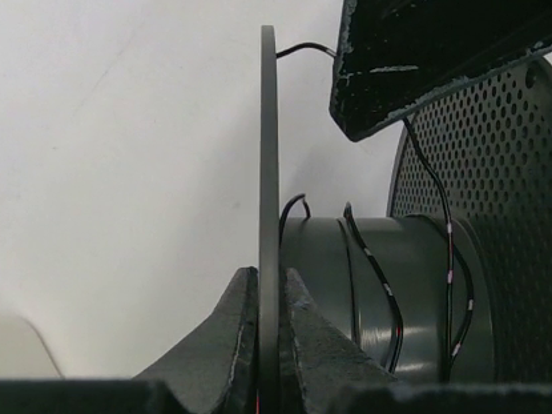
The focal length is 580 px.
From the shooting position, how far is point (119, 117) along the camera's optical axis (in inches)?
15.39

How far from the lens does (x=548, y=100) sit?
0.476 ft

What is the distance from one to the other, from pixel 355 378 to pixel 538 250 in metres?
0.091

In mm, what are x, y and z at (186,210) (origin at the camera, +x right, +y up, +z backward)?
(-57, -4, -360)

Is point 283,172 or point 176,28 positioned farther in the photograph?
point 176,28

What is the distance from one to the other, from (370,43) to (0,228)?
0.335 meters

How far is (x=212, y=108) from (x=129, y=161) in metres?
0.065

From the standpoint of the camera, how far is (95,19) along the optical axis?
0.416 m

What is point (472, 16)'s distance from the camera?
135mm

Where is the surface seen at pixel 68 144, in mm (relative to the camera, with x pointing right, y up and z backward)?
(-143, 41, -399)

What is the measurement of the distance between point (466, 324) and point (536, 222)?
0.131 ft

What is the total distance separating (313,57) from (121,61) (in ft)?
0.446

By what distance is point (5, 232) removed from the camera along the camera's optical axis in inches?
15.71

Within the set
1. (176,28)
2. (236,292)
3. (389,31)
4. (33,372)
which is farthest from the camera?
(176,28)

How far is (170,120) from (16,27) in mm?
161

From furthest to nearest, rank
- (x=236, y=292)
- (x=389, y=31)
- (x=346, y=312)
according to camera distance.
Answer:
(x=346, y=312), (x=389, y=31), (x=236, y=292)

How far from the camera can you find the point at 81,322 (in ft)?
1.200

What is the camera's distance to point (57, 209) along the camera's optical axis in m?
0.390

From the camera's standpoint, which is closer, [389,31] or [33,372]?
[389,31]

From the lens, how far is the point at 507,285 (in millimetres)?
166

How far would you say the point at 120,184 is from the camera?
14.92 inches

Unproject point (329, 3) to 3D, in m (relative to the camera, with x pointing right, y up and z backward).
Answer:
(0.031, 0.124, -0.362)
